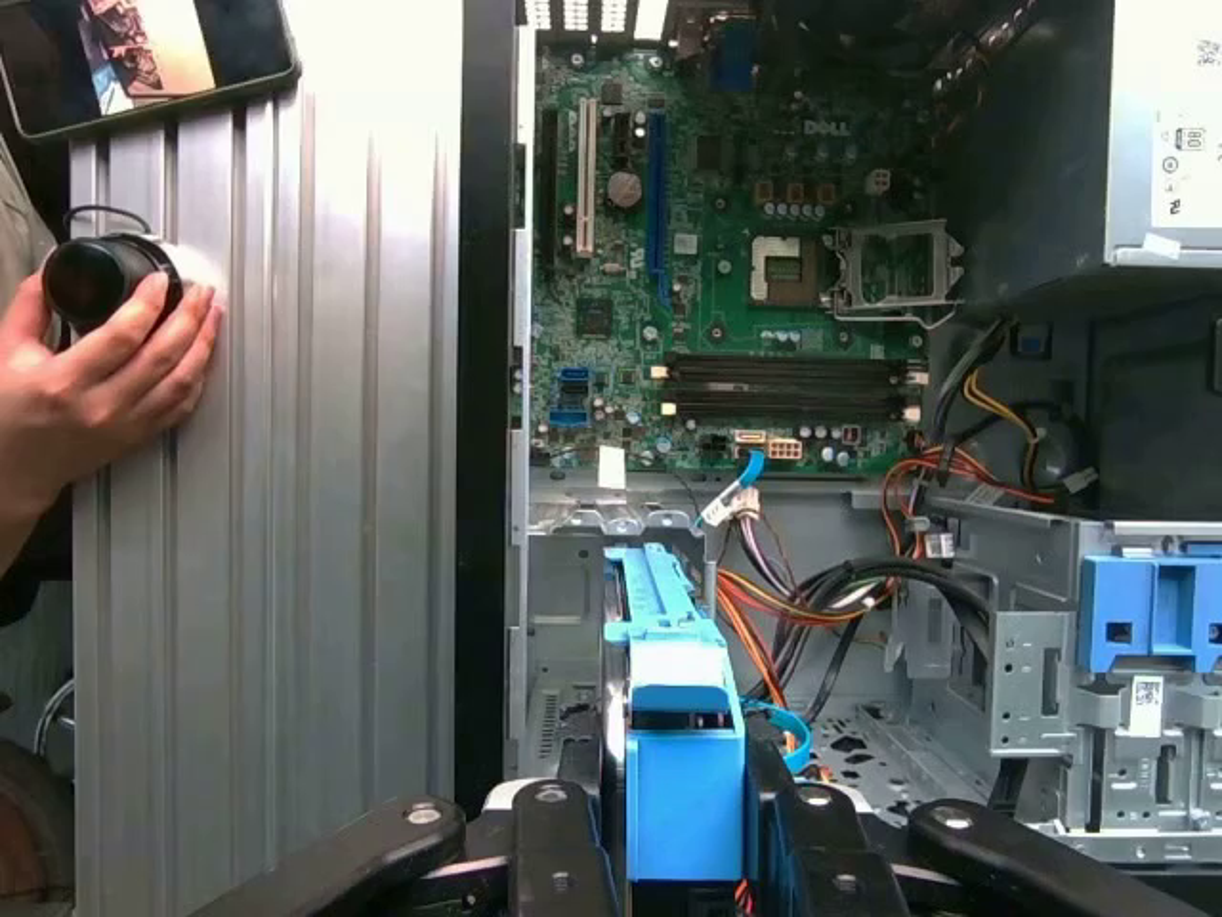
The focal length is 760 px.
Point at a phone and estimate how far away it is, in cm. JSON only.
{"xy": [86, 65], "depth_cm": 42.6}
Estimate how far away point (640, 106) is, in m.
0.43
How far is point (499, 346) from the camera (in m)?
0.28
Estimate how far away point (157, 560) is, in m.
0.44
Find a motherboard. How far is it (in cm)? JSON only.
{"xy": [745, 256], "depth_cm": 43.6}
